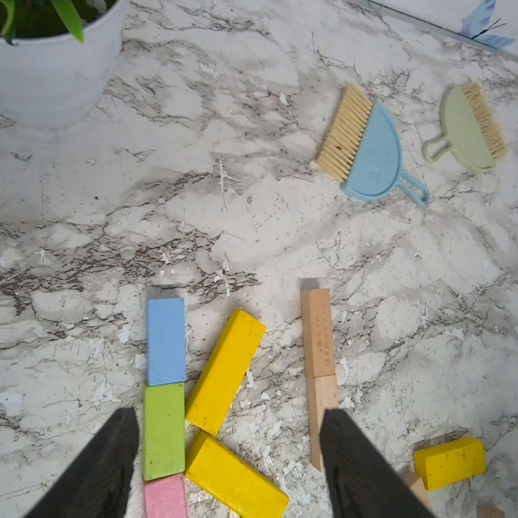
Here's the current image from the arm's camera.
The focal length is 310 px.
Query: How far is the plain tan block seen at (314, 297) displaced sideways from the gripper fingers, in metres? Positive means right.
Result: +0.08
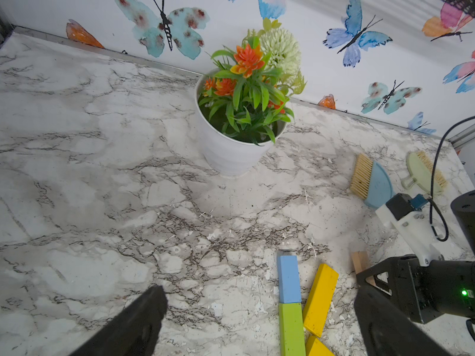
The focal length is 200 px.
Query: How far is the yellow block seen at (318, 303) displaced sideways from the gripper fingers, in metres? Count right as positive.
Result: +0.09
